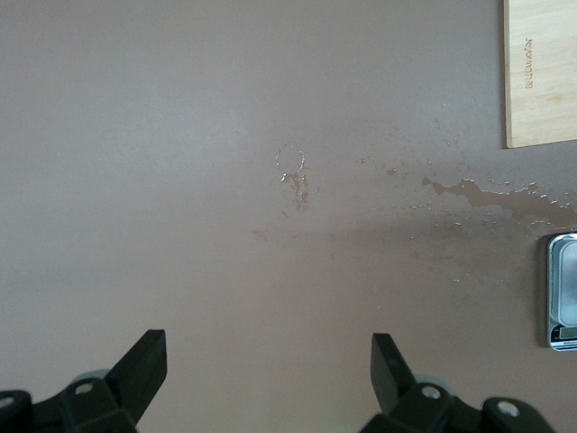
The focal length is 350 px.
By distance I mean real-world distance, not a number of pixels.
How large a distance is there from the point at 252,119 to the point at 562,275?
54.5cm

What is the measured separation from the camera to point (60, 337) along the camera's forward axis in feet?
2.091

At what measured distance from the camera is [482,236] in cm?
57.6

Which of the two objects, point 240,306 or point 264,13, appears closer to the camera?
point 264,13

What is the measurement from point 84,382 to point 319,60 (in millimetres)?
528

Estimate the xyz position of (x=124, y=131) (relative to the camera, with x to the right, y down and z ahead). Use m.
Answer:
(-0.269, -0.144, 0.562)

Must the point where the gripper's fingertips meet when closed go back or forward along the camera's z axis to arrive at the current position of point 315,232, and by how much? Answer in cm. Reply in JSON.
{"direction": "forward", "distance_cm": 42.0}

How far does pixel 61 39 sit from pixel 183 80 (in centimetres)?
19.8

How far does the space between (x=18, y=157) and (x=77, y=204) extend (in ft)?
0.392

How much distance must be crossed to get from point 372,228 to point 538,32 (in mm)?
373

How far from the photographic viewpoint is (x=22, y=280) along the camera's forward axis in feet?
2.027

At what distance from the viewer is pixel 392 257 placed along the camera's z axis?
0.588 metres

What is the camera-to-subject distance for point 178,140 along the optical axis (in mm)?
562

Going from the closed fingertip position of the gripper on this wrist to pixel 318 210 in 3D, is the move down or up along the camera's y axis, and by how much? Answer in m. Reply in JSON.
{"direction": "up", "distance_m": 0.078}

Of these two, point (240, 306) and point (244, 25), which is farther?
point (240, 306)

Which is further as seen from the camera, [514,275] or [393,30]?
[514,275]

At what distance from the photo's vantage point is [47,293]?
621 mm

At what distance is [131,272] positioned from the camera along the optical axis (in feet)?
1.997

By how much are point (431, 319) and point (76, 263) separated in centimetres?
62.9

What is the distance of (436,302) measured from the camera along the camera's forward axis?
0.600 metres

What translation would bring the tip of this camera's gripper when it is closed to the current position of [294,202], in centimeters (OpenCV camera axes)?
(1.5, -9.2, 41.2)

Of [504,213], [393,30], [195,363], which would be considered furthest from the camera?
[195,363]

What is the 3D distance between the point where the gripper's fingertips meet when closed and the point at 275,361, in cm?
50.6

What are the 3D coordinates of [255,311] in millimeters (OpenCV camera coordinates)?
(-63, 161, 615)

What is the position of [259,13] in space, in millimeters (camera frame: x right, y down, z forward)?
(-48, -311, 522)

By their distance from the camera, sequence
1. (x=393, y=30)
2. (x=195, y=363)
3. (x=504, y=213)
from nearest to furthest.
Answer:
(x=393, y=30) < (x=504, y=213) < (x=195, y=363)

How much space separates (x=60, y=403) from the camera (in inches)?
3.90
